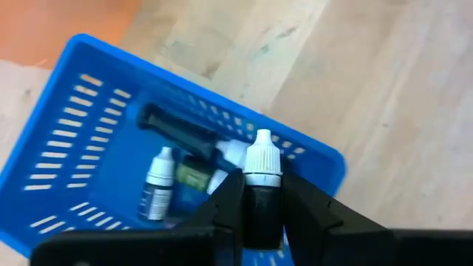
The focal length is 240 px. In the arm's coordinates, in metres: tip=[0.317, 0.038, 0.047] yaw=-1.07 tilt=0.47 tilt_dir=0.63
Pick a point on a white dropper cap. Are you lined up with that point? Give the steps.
White dropper cap: at (263, 159)
Spot straight below the gripper: (260, 177)
Offset right in the picture ≈ 0.001 m
Offset up in the picture ≈ 0.008 m
Picture right, in the arm's axes = (cos(yaw), sin(yaw)) = (cos(-1.07), sin(-1.07)) = (0.480, -0.877)
Picture up, in the arm's axes = (-sin(yaw), cos(yaw)) = (0.877, 0.480)
Move = offset right × picture right + offset up × picture up = 0.001 × (0.480, -0.877) + 0.008 × (0.877, 0.480) = (0.007, 0.003) m
Target = tip + move = (0.317, 0.038) + (0.007, 0.003) = (0.324, 0.041) m
Distance to move = √(0.007² + 0.003²) = 0.008 m
Lined up (within 0.02 m)? 0.008 < 0.02, so yes
